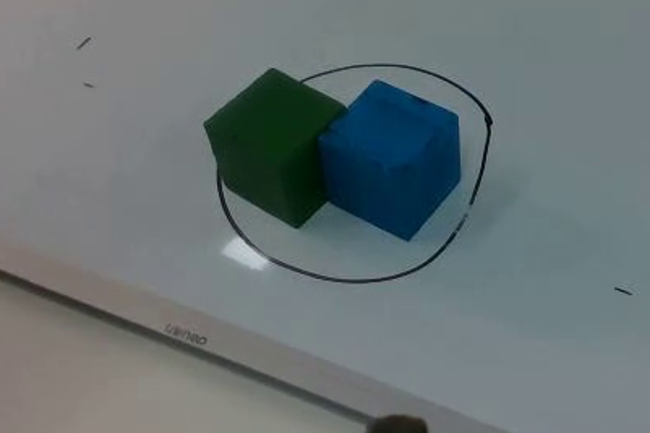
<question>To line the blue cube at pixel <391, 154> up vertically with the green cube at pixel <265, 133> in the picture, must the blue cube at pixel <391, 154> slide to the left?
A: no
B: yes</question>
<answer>B</answer>
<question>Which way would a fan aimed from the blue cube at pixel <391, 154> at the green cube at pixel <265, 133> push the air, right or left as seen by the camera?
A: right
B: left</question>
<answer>B</answer>
